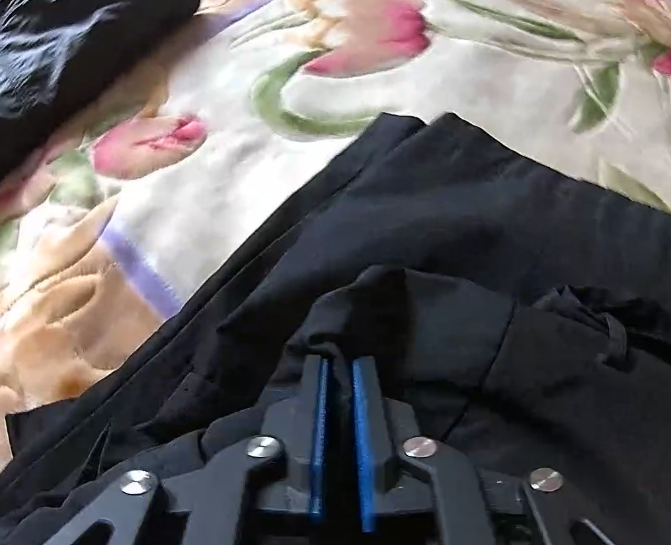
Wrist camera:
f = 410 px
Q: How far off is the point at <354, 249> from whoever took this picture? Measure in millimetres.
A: Around 164 millimetres.
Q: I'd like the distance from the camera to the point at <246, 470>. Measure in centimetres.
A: Around 6.9 centimetres.
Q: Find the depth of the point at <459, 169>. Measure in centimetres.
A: Around 19.6 centimetres.
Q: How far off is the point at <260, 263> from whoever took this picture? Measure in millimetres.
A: Around 175 millimetres.
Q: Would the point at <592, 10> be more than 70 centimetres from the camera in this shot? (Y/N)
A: N.
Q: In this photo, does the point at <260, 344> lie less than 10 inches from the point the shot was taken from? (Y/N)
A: Y.
